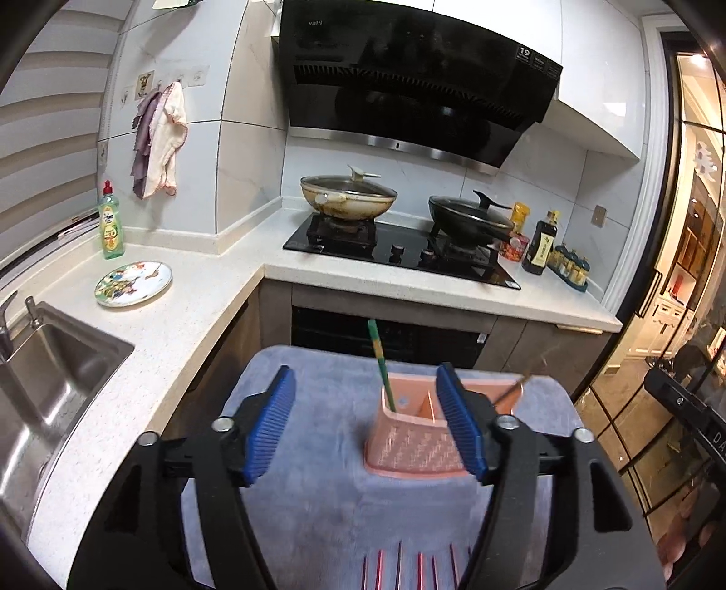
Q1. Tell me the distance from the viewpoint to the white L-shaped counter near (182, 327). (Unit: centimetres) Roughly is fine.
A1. Approximately 41 centimetres

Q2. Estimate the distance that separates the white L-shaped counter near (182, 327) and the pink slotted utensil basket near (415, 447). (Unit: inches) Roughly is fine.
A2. Approximately 16 inches

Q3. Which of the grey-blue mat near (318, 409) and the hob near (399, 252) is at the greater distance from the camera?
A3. The hob

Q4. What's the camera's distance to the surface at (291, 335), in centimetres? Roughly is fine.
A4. Approximately 81 centimetres

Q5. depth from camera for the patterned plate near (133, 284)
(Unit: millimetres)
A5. Approximately 467 millimetres

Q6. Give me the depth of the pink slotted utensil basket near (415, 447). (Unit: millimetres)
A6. Approximately 287 millimetres

